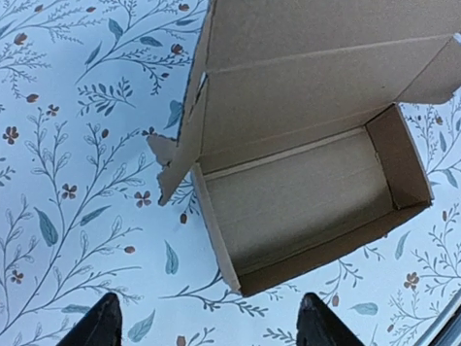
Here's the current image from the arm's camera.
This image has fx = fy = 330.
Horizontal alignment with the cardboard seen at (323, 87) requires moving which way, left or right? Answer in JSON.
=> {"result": "right"}
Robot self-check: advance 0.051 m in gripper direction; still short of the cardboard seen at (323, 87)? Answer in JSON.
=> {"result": true}
